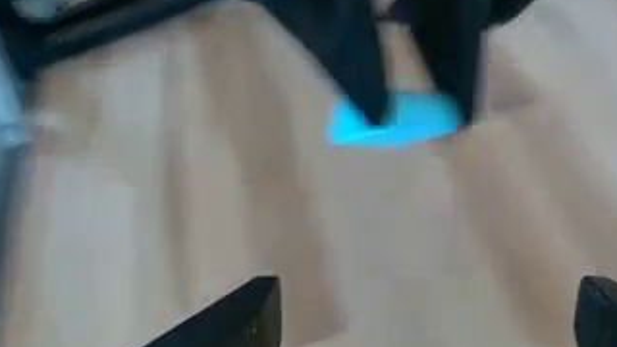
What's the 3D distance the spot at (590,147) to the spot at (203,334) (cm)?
Measured in 3D, the distance from the spot at (590,147) to the spot at (203,334) is 34.9 centimetres.
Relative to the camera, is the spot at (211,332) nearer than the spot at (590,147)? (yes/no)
yes
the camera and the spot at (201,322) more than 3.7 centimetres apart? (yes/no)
yes
